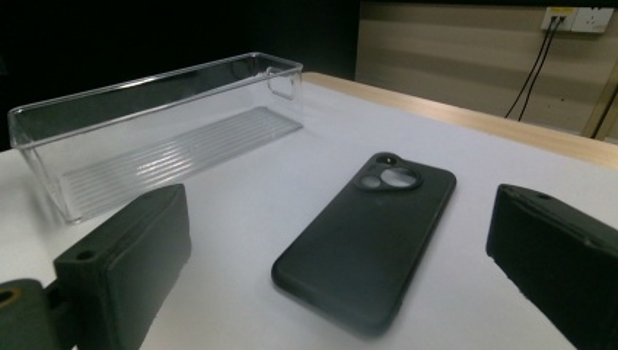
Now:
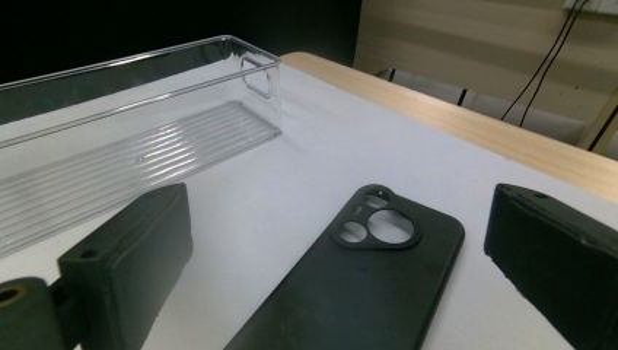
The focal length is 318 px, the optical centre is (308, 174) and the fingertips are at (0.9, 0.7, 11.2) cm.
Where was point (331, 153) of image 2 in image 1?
[347, 138]
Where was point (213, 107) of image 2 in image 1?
[243, 111]
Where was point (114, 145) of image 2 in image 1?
[167, 140]
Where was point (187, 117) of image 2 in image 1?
[223, 119]
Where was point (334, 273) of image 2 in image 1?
[357, 205]
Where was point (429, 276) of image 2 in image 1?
[429, 205]
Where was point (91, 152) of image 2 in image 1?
[152, 145]
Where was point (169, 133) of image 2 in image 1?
[210, 130]
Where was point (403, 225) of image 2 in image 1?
[408, 176]
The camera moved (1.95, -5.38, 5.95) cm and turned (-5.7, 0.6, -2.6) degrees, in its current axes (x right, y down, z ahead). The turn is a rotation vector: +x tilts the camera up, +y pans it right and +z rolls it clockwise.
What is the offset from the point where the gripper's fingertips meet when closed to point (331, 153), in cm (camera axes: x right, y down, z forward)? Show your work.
Same point in image 1: (347, 138)
Lens distortion: small
Without the rotation = (347, 138) rotated by (5.7, -0.6, 2.6) degrees = (347, 107)
Disparity in y = 107 - 153 = -46 px
Pixels from centre = 107 - 174 = -67 px
Depth = (focal length * move down - pixels from centre * move ahead) / disparity = (318 * (-5.38) - (-67) * 5.95) / (-46) = (-1710.84 - (-398.65)) / (-46) = -1312.19 / (-46) = 28.5 cm
Right of the camera = (x - centre x) * depth / focal length = (331 - 308) * 28.5 / 318 = 2.1 cm
Down from the camera = (y - centre y) * depth / focal length = (153 - 174) * 28.5 / 318 = -1.9 cm
Offset = (right, down, depth) - fingertips = (2.1, -1.9, 28.5) - (0.9, 0.7, 11.2) = (1.2, -2.6, 17.3) cm
Between the fingers? no
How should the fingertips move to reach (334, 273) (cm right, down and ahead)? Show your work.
Same point in image 1: (357, 205)
Lens distortion: small
Without the rotation = (357, 205) rotated by (5.7, -0.6, 2.6) degrees = (353, 175)
Disparity in y = 175 - 273 = -98 px
Pixels from centre = 175 - 174 = 1 px
Depth = (focal length * move down - pixels from centre * move ahead) / disparity = (318 * (-5.38) - 1 * 5.95) / (-98) = (-1710.84 - 5.95) / (-98) = -1716.79 / (-98) = 17.5 cm
Right of the camera = (x - centre x) * depth / focal length = (334 - 308) * 17.5 / 318 = 1.4 cm
Down from the camera = (y - centre y) * depth / focal length = (273 - 174) * 17.5 / 318 = 5.4 cm
Offset = (right, down, depth) - fingertips = (1.4, 5.4, 17.5) - (0.9, 0.7, 11.2) = (0.5, 4.7, 6.3) cm
Between the fingers? no
